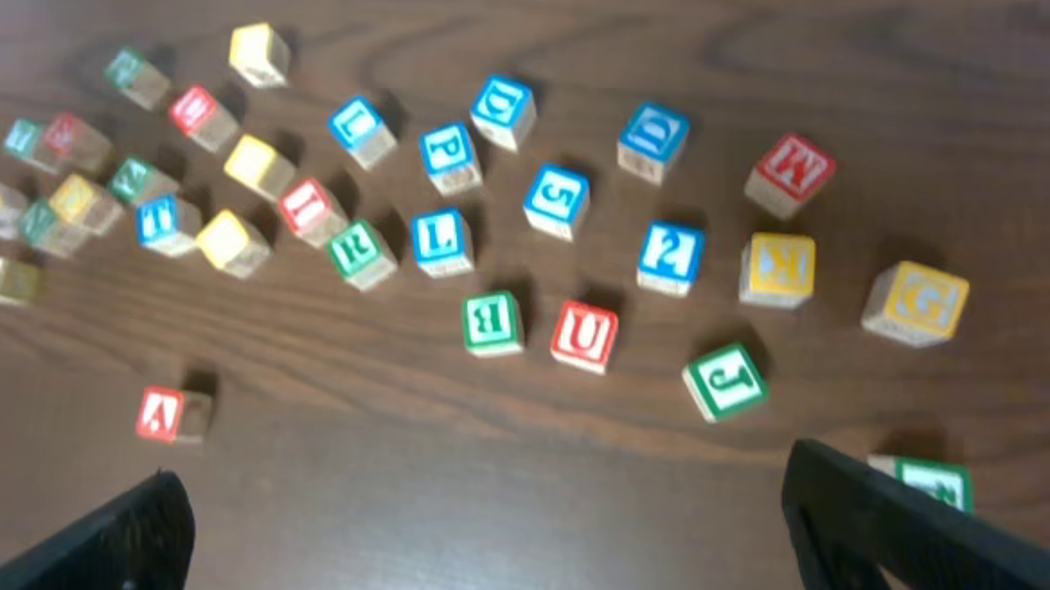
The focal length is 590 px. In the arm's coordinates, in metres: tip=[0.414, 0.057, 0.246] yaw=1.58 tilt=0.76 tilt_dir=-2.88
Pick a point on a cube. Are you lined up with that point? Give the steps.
Cube: at (916, 303)
Spot straight below the gripper: (573, 486)
Gap right in the image ≈ 0.173 m
Gap up in the image ≈ 0.087 m
Image right, in the arm's axes = (cos(yaw), sin(yaw)) = (cos(1.58), sin(1.58)) = (-0.009, 1.000)
Image up, in the arm's axes = (-sin(yaw), cos(yaw)) = (-1.000, -0.009)
Move = gap right * image right + gap up * image up = 0.173 * (-0.009, 1.000) + 0.087 * (-1.000, -0.009) = (-0.089, 0.172) m
New position = tip + move = (0.414, 0.057) + (-0.089, 0.172) = (0.325, 0.229) m
Distance to move = sqrt((-0.089)^2 + 0.172^2) = 0.194 m
Lined up (within 0.02 m)? 0.194 >= 0.02, so no
